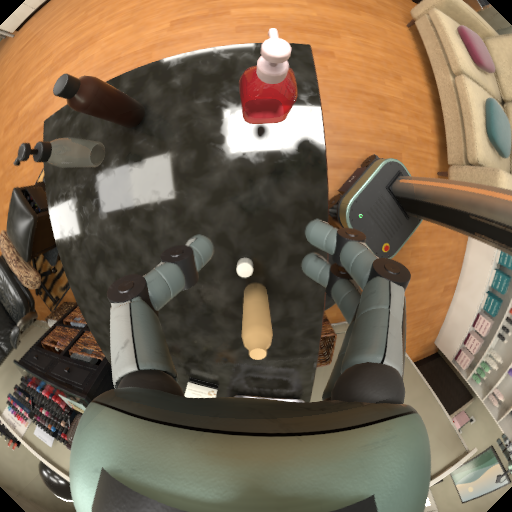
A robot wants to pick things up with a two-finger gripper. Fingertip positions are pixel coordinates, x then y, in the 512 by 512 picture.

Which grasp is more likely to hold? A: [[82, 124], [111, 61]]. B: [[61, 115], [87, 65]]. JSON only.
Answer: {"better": "B", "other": "misses"}

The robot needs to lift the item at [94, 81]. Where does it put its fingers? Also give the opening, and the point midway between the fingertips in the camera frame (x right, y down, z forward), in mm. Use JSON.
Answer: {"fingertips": [[69, 111], [90, 71]], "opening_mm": 55, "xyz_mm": [-212, -198, 125]}

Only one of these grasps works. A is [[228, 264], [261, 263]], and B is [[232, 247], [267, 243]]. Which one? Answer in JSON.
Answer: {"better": "A", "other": "misses"}

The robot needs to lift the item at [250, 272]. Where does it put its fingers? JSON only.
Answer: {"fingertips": [[228, 267], [262, 263]]}

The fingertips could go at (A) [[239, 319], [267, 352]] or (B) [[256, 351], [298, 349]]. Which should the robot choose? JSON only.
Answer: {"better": "A", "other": "slips"}

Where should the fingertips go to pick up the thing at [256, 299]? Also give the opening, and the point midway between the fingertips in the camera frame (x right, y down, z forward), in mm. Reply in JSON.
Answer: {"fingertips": [[234, 335], [279, 334]], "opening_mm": 62, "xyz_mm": [1, 109, 271]}

